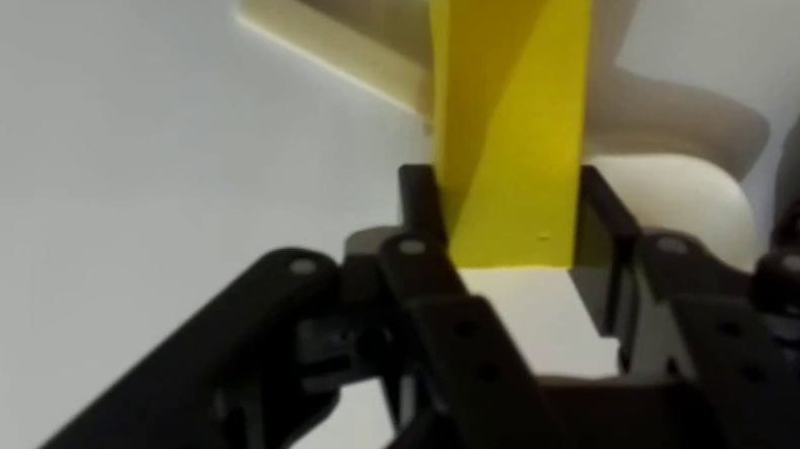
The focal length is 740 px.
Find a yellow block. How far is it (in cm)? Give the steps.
Position in the image: (510, 24)
Endpoints: (435, 124), (582, 124)
Apparent span = 582 - 435 = 147 px
Actual span ≈ 3.2 cm
Distance = focal length · actual span / apparent span = 740 · 3.2 / 147 = 16.1 cm
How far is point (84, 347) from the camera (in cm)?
17.7
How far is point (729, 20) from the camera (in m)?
0.195
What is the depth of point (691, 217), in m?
0.186
